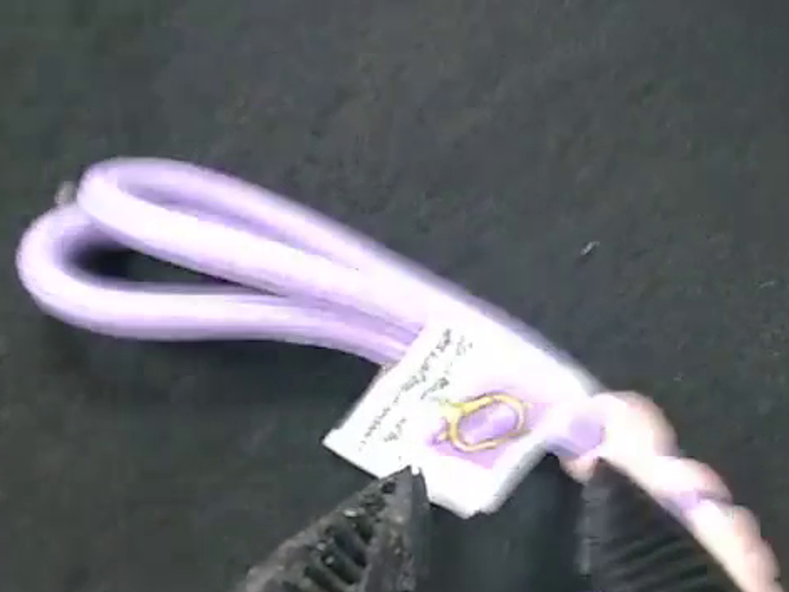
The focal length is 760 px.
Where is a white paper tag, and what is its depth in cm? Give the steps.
Location: (464, 411)
Edges: (395, 366), (530, 467)
Apparent span = sqrt((530 - 395)^2 + (467 - 366)^2) = 169 px
Actual span: about 2.9 cm
Depth = focal length * actual span / apparent span = 760 * 2.9 / 169 = 13.0 cm
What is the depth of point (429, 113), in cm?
12.5
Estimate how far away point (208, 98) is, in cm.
11.9
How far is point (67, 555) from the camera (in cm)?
11.5
